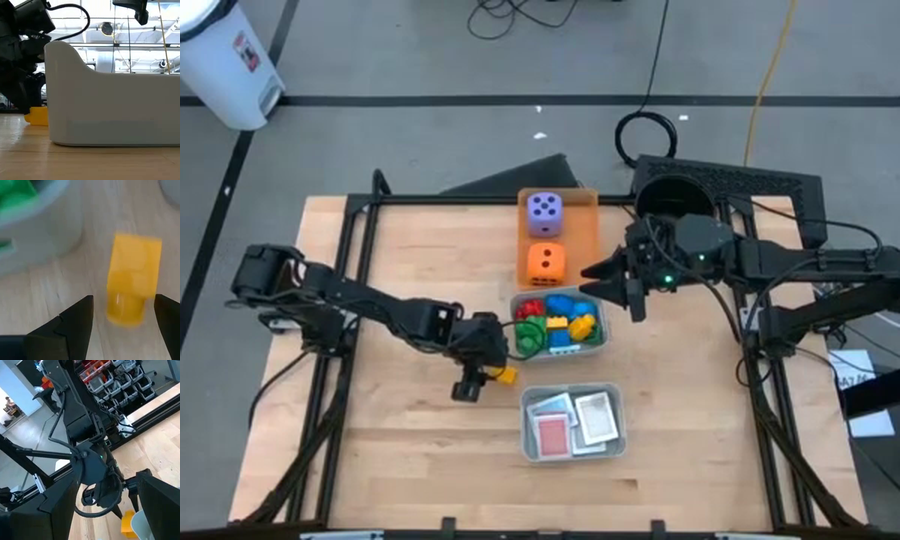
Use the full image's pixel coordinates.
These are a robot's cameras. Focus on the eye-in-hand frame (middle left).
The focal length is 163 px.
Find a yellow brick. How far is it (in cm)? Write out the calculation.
Location: (133, 280)
Endpoints: (126, 326), (138, 235)
Apparent span = √((138 - 126)² + (326 - 235)²) = 92 px
Physical span ≈ 5.6 cm
Depth = focal length · physical span / apparent span = 163 · 5.6 / 92 = 9.9 cm
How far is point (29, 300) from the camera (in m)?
0.12
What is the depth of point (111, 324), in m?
0.12
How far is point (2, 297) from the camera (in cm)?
12.6
